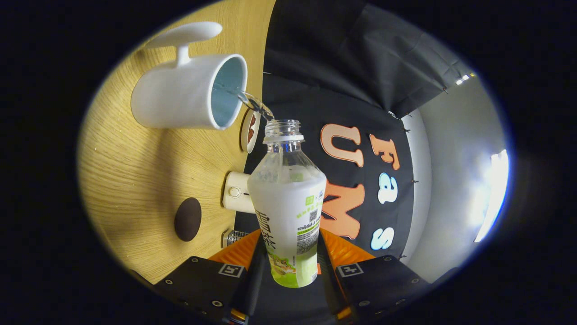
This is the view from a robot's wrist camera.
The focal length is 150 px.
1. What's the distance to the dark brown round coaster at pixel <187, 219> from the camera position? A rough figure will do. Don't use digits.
twenty centimetres
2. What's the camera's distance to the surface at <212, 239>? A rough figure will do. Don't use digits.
thirty centimetres
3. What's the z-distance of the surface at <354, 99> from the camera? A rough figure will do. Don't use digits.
ninety-two centimetres
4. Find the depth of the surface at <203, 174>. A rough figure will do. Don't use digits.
twenty-five centimetres
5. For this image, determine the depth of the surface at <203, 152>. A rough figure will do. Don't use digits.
twenty-five centimetres
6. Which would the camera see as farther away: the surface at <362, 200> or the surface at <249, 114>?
the surface at <362, 200>
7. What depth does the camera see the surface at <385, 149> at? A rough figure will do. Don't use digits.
eighty-seven centimetres
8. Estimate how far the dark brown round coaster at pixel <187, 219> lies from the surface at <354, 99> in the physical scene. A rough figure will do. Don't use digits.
one hundred eighteen centimetres
